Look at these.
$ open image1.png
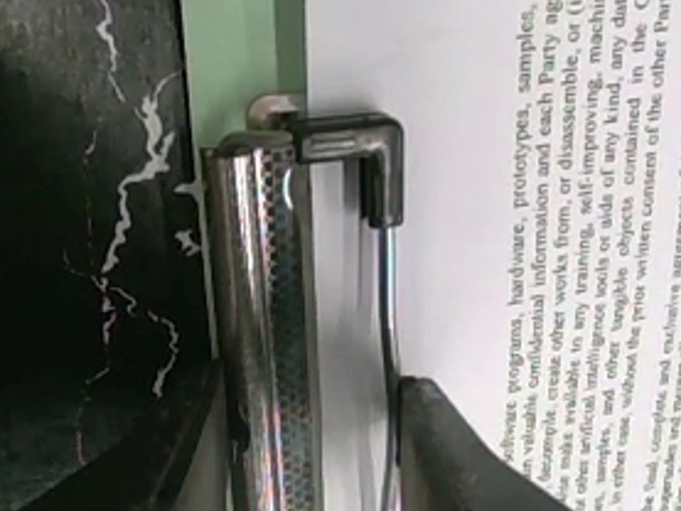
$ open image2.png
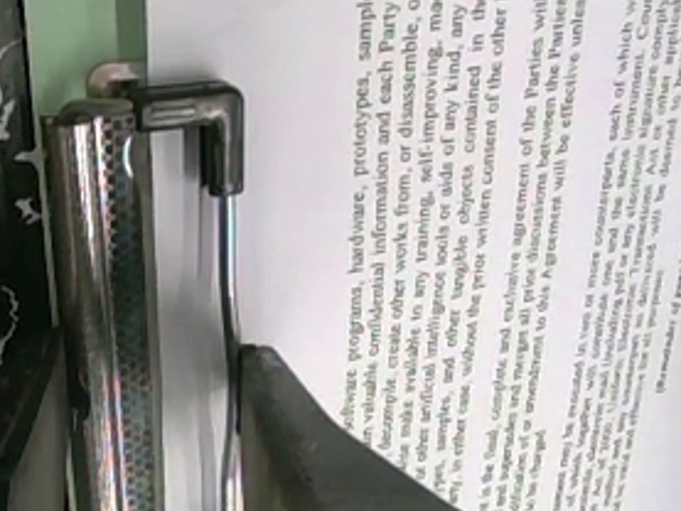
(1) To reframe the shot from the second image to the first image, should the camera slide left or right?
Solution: left
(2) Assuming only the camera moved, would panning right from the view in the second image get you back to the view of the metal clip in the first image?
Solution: no
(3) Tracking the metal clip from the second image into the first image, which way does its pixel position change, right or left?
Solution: right
